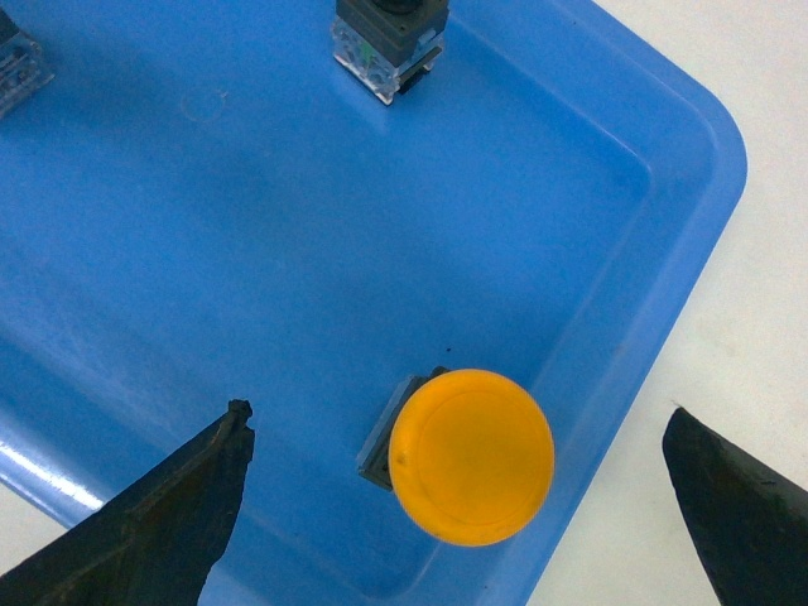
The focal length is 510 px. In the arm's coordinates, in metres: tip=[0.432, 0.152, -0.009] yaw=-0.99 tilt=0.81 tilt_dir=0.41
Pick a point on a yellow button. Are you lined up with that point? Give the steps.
Yellow button: pixel (467, 457)
Spot straight below the gripper: (448, 431)
Error right in the picture ≈ 0.004 m
Error up in the picture ≈ -0.005 m
Picture right, in the arm's axes = (cos(yaw), sin(yaw)) = (cos(-0.99), sin(-0.99)) = (0.549, -0.836)
Picture up, in the arm's axes = (-sin(yaw), cos(yaw)) = (0.836, 0.549)
Move = error right * picture right + error up * picture up = 0.004 * (0.549, -0.836) + (-0.005) * (0.836, 0.549) = (-0.002, -0.006) m
Target = tip + move = (0.432, 0.152) + (-0.002, -0.006) = (0.430, 0.146) m
Length of the move = sqrt((-0.002)^2 + (-0.006)^2) = 0.006 m
Lined up (within 0.02 m)? 0.006 < 0.02, so yes
